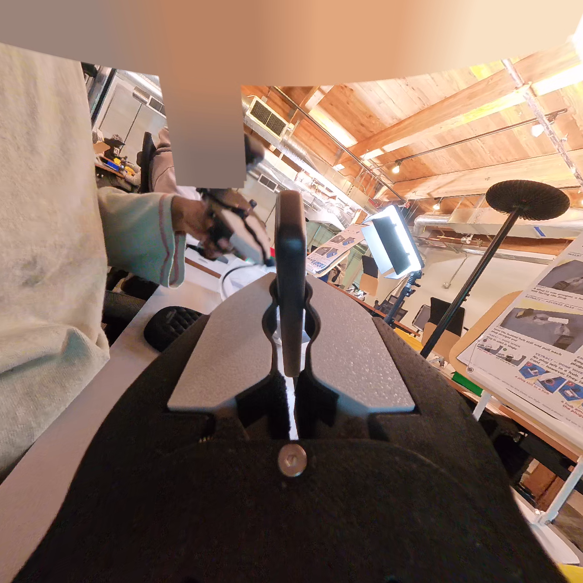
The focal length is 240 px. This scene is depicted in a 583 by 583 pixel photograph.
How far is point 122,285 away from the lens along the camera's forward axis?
449mm

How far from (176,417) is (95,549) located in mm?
25

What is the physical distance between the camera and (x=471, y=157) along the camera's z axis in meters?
3.53

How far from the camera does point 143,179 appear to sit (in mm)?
871

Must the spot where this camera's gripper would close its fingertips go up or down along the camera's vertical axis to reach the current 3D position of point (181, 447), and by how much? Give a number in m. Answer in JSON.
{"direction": "down", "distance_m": 0.043}

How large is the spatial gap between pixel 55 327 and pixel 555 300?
748 millimetres

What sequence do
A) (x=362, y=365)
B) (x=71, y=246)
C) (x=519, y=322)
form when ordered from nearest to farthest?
(x=362, y=365), (x=71, y=246), (x=519, y=322)

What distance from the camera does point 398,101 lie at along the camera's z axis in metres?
3.29

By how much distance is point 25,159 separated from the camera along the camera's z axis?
0.16 metres

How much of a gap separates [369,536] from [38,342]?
0.21 m

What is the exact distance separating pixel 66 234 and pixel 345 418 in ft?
0.83

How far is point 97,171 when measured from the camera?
12.928ft

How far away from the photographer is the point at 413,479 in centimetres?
4.7

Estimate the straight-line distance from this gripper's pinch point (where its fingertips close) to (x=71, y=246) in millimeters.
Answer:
196

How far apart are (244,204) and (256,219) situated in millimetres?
30

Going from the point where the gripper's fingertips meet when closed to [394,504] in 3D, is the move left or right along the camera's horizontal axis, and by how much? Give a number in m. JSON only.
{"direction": "right", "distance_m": 0.019}

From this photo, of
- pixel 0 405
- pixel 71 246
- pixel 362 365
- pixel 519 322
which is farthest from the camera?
pixel 519 322

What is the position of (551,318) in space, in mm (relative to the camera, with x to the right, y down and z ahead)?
(489, 51, 460)

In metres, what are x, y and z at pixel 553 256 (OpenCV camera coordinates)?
(4.124, -0.556, 3.847)

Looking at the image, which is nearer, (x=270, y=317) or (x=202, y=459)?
(x=202, y=459)

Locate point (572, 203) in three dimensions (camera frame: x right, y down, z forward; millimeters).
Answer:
(3423, -1073, 2976)

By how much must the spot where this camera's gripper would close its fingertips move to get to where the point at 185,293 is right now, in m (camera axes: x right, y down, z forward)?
(-0.215, 0.013, 0.352)

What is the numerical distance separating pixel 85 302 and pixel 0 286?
0.268ft

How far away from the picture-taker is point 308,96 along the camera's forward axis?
367.4 cm

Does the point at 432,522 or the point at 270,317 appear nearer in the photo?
the point at 432,522

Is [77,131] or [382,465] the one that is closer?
[382,465]

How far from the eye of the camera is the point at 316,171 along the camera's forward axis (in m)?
4.80
